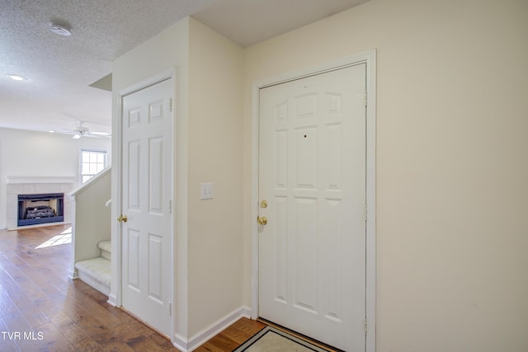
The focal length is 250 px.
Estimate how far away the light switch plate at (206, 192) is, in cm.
198.2
